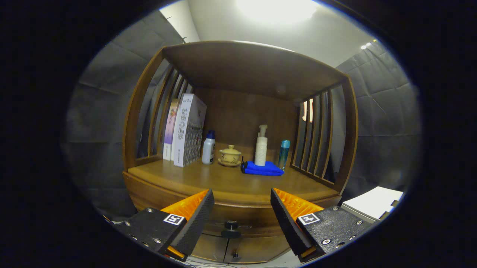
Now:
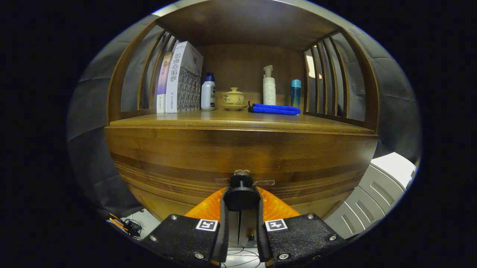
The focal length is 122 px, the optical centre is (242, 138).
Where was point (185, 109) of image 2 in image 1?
[188, 162]
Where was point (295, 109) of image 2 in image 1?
[280, 171]
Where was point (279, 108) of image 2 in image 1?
[266, 170]
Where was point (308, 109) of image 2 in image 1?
[294, 163]
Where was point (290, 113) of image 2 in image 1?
[275, 175]
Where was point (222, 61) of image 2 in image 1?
[224, 112]
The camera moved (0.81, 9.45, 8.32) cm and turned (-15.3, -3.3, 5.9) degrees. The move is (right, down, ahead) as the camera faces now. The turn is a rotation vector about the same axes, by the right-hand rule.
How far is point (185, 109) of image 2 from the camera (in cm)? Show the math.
Match in image 1: (188, 162)
Lens distortion: too large to triangulate
Estimated depth ≈ 29.7 cm
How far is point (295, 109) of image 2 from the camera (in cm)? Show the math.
Match in image 1: (280, 171)
Lens distortion: too large to triangulate
Estimated depth ≈ 29.7 cm
